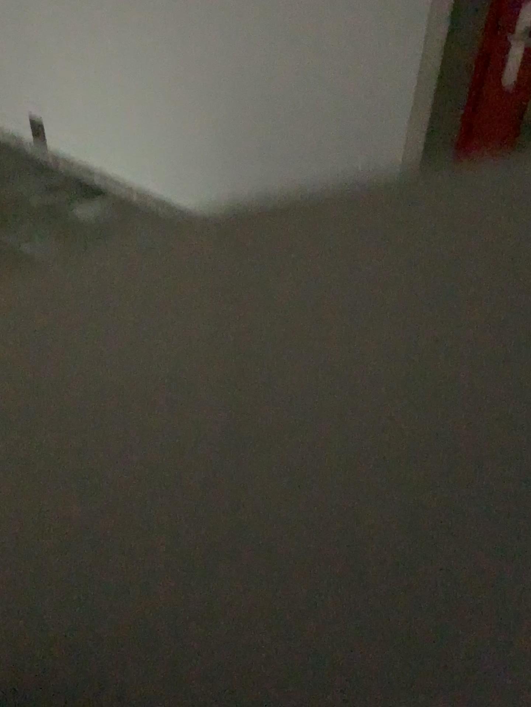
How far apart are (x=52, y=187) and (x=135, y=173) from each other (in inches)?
18.7

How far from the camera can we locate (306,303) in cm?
234

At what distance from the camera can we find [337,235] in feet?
7.56

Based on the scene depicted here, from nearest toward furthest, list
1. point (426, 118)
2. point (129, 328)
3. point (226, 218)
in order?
point (426, 118), point (129, 328), point (226, 218)

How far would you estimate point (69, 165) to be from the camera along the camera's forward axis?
10.6ft

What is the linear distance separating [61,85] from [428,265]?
83.1 inches

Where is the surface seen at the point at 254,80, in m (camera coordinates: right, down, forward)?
(-0.04, -1.00, 2.19)

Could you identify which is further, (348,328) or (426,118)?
(348,328)

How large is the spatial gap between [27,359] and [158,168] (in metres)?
1.23

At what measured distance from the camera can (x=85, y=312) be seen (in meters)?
2.26

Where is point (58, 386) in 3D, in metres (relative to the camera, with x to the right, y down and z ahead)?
(-0.69, 0.14, 1.96)

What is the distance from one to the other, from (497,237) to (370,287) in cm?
50

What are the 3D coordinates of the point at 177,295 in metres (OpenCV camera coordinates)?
(-0.35, -0.20, 2.36)

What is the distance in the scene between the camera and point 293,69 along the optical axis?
2061 mm

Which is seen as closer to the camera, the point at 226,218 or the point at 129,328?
the point at 129,328

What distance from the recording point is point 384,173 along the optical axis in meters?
2.03

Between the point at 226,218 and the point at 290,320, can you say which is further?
the point at 226,218

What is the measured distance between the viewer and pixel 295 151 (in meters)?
2.23

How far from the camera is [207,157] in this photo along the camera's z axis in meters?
2.57

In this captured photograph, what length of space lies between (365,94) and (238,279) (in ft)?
2.90

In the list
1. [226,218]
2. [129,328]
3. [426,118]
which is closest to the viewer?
[426,118]

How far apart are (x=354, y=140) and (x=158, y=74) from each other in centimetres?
101

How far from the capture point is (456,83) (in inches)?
71.9
